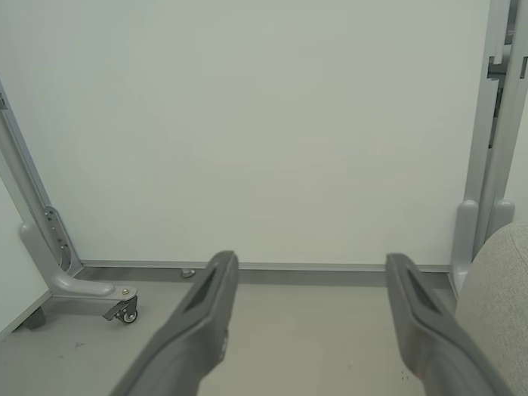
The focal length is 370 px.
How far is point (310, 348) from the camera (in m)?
0.715
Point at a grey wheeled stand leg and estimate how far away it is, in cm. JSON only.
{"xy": [72, 289], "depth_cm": 80.3}
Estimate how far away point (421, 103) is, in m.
0.641
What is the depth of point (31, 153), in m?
0.792
